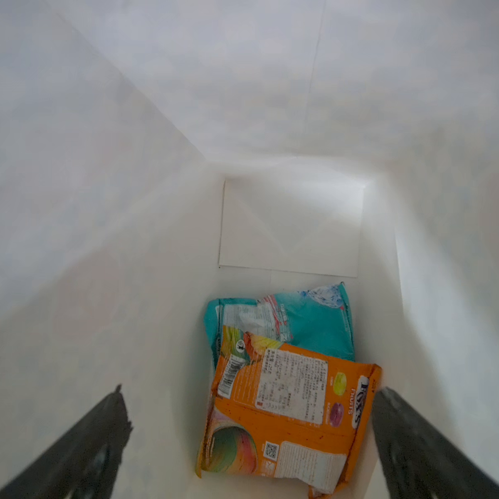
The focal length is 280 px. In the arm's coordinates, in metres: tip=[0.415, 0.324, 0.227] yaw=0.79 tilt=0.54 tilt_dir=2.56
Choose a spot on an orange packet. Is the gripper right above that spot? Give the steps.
Orange packet: pixel (289, 413)
Going straight down, the gripper lands at: (274, 314)
Gap right in the image ≈ 0.015 m
Gap up in the image ≈ -0.074 m
Image right, in the arm's axes = (cos(yaw), sin(yaw)) = (cos(0.79), sin(0.79)) = (0.704, 0.710)
Image up, in the arm's axes = (-sin(yaw), cos(yaw)) = (-0.710, 0.704)
Move = gap right × image right + gap up × image up = 0.015 × (0.704, 0.710) + (-0.074) × (-0.710, 0.704) = (0.063, -0.041) m
New position = tip + move = (0.415, 0.324) + (0.063, -0.041) = (0.478, 0.283) m
Distance to move = √(0.063² + (-0.041)²) = 0.075 m
Lined up (within 0.02 m)? 0.075 ≥ 0.02, so no
